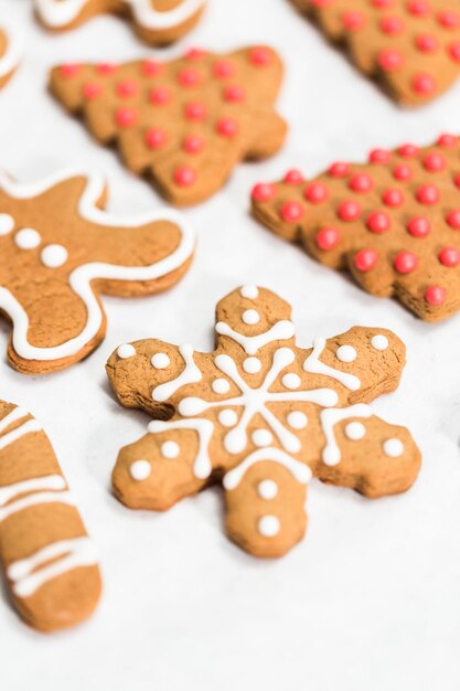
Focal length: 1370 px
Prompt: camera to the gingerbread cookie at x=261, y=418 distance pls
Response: 37.4 cm

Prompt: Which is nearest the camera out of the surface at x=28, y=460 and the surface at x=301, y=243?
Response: the surface at x=28, y=460

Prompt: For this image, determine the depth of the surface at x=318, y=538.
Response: 36.9 cm

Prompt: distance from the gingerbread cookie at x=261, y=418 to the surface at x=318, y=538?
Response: 3.6 cm

